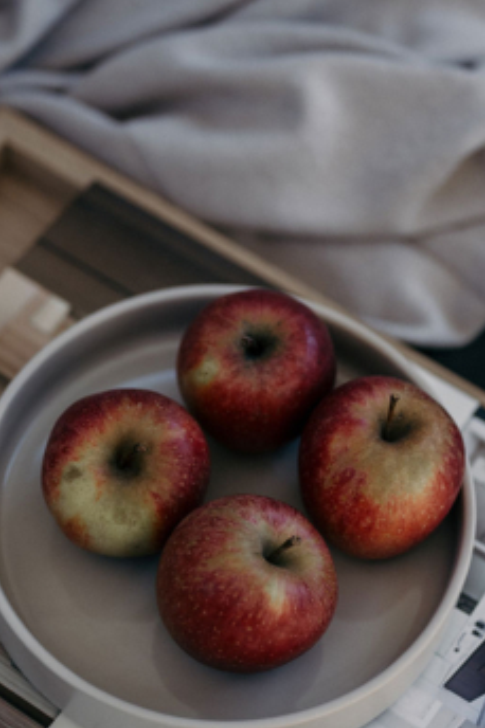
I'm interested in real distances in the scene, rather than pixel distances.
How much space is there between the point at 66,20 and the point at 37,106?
0.15 metres

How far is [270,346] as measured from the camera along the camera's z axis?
639 millimetres

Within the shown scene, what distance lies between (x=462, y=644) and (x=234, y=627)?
16cm

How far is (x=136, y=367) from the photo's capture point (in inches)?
27.8

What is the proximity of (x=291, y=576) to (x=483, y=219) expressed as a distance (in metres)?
0.47

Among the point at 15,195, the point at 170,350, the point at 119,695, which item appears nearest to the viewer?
the point at 119,695

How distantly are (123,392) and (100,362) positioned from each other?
0.10m

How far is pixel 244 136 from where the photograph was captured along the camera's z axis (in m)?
0.89

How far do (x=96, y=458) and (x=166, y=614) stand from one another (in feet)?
0.30

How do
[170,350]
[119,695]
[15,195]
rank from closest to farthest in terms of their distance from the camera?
[119,695] < [170,350] < [15,195]

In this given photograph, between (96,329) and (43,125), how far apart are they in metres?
0.28

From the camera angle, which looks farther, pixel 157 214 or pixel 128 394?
pixel 157 214

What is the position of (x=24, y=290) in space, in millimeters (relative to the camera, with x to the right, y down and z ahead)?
(-152, -51, 769)

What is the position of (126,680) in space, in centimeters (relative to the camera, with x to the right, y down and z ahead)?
(-6, 16, 59)

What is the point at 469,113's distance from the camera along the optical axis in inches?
34.4

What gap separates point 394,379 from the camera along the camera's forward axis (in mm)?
628

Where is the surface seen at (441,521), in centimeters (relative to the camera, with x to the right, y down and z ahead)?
(11, 9, 63)

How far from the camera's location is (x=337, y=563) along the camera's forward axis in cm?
63

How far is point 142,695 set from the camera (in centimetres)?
58

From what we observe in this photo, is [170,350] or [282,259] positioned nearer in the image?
[170,350]

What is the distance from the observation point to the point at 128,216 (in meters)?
0.80

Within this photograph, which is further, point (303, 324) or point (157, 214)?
point (157, 214)

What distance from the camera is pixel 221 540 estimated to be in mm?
555
